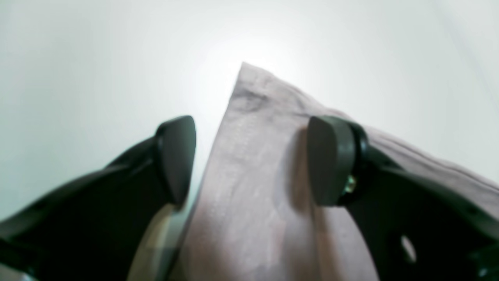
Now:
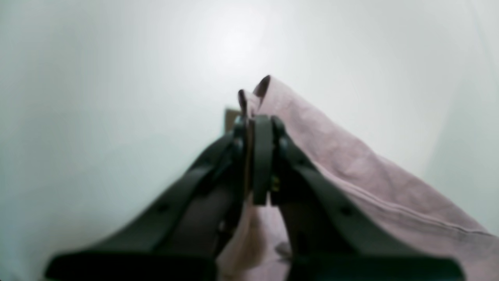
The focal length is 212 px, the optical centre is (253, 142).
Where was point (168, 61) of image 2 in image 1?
out of view
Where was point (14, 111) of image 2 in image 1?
out of view
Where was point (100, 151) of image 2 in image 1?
out of view
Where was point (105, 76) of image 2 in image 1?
out of view
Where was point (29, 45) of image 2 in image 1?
out of view
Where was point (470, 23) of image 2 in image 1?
out of view
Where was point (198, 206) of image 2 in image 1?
on the gripper
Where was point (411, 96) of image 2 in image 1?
out of view
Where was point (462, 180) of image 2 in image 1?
out of view
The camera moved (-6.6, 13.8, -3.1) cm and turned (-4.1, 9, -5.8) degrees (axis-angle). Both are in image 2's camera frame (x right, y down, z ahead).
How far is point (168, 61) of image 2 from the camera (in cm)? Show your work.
Match in image 1: out of view, so can't triangulate
Depth ≈ 13.4 cm
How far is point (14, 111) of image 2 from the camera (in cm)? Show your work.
Match in image 1: out of view, so can't triangulate
Depth ≈ 11.3 cm
